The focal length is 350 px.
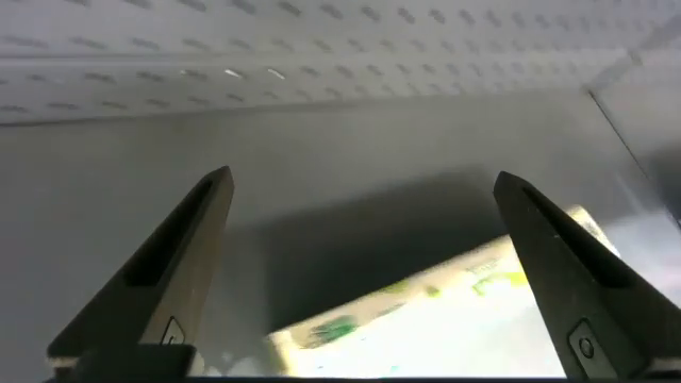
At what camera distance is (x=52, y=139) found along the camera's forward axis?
0.214 meters

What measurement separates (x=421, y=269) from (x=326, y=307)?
7.4cm

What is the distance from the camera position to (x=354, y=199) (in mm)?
253

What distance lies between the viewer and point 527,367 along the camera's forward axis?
0.224 meters

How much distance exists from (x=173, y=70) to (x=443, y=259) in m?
0.222

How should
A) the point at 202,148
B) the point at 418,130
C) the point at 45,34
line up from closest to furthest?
the point at 45,34
the point at 202,148
the point at 418,130

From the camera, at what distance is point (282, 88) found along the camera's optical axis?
26.5 centimetres

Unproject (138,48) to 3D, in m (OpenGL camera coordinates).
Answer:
(-0.118, 0.089, -0.202)

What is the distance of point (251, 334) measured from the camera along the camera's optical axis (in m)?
0.193

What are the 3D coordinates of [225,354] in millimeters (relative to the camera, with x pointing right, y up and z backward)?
(-61, -82, -185)

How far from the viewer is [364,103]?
0.302 meters

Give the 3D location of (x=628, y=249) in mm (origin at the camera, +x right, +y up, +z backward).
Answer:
(255, -43, -304)

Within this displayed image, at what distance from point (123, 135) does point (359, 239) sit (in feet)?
0.563

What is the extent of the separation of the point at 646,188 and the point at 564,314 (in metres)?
0.371

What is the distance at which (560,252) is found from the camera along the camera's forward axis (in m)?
0.093

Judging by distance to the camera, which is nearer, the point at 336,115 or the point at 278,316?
the point at 278,316

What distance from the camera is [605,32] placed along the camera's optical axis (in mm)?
341

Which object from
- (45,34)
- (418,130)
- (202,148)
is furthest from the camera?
(418,130)

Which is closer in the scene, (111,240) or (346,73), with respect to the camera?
(111,240)

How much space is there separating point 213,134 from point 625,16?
1.293 feet

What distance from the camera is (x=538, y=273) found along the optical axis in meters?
0.104

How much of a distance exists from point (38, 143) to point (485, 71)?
14.04 inches

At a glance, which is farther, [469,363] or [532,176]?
[532,176]
